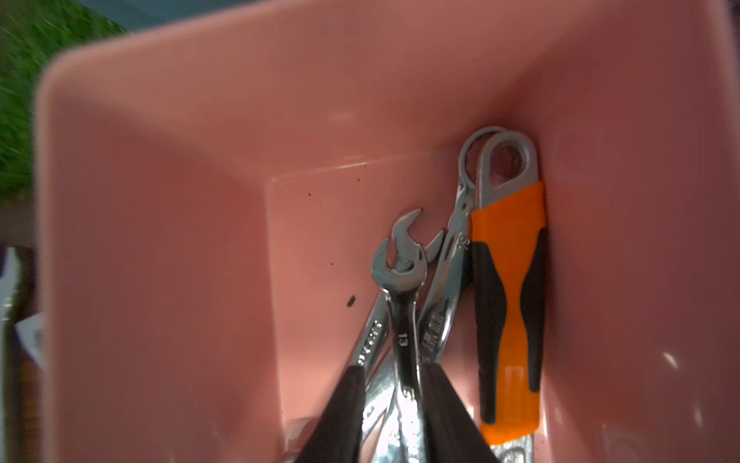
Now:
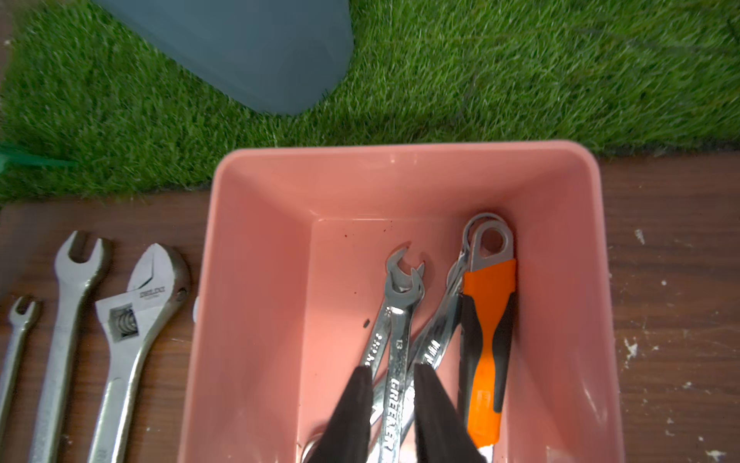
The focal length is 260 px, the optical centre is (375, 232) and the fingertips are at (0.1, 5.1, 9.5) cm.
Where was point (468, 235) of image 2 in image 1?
[467, 160]
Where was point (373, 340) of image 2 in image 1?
[368, 330]
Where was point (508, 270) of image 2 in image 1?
[533, 198]
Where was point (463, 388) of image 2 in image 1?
[486, 365]
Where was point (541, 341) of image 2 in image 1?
[592, 288]
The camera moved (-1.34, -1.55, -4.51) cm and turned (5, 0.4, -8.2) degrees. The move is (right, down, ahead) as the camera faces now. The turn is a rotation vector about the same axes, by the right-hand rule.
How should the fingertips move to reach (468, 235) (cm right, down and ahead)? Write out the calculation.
In image 1: (467, 160)
Lens distortion: small, but non-square pixels can throw off triangulation
Estimated depth ~ 17.5 cm
Right of the camera = (x - centre x) * depth / focal length = (468 - 375) * 17.5 / 260 = 6.3 cm
Down from the camera = (y - centre y) * depth / focal length = (235 - 232) * 17.5 / 260 = 0.2 cm
Offset = (right, down, depth) - fingertips = (6.3, 0.2, 17.5) - (0.1, 5.1, 9.5) = (6.2, -4.9, 8.0) cm
Between the fingers? no
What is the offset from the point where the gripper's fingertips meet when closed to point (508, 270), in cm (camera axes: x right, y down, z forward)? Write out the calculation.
In image 1: (533, 198)
Lens distortion: small, but non-square pixels can throw off triangulation
Estimated depth ~ 15.8 cm
Right of the camera = (x - centre x) * depth / focal length = (508 - 375) * 15.8 / 260 = 8.1 cm
Down from the camera = (y - centre y) * depth / focal length = (270 - 232) * 15.8 / 260 = 2.3 cm
Offset = (right, down, depth) - fingertips = (8.1, 2.3, 15.8) - (0.1, 5.1, 9.5) = (8.0, -2.8, 6.3) cm
Between the fingers? no
